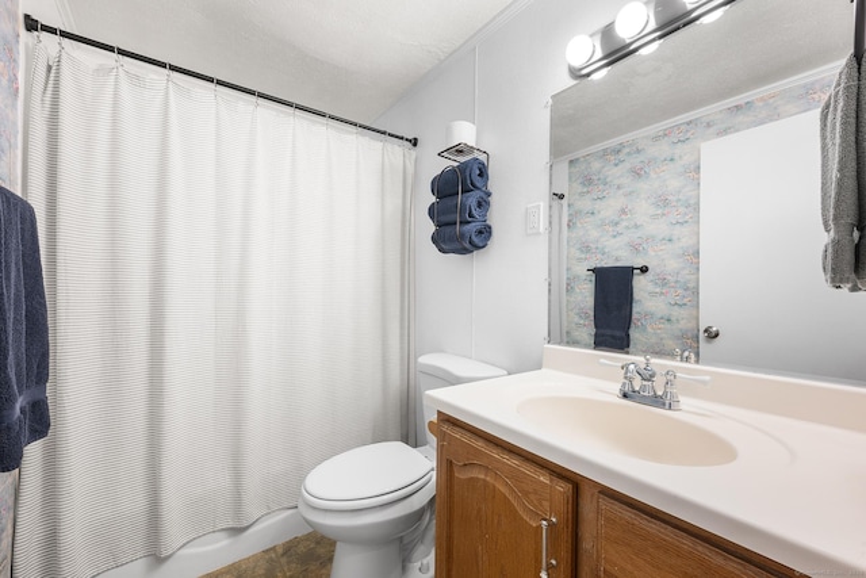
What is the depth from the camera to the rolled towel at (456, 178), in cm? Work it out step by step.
Opposite edges: (430, 183), (488, 172)
Real size parallel to the image plane ≈ 24.9 cm
Size in the image = sqrt((488 - 430)^2 + (183 - 172)^2) = 59 px
Focal length ≈ 350 px
Depth = focal length * real size / size in the image = 350 * 24.9 / 59 = 147.7 cm
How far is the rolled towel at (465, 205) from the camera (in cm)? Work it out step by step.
Opposite edges: (427, 211), (490, 205)
Real size parallel to the image plane ≈ 26.6 cm
Size in the image = sqrt((490 - 427)^2 + (211 - 205)^2) = 63 px
Depth = focal length * real size / size in the image = 350 * 26.6 / 63 = 147.8 cm
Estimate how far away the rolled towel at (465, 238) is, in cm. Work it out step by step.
Opposite edges: (431, 241), (492, 235)
Real size parallel to the image plane ≈ 26.1 cm
Size in the image = sqrt((492 - 431)^2 + (241 - 235)^2) = 61 px
Depth = focal length * real size / size in the image = 350 * 26.1 / 61 = 149.8 cm
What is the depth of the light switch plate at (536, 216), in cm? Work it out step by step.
Opposite edges: (535, 203), (535, 234)
Real size parallel to the image plane ≈ 11.9 cm
Size in the image = 234 - 203 = 31 px
Depth = focal length * real size / size in the image = 350 * 11.9 / 31 = 134.4 cm
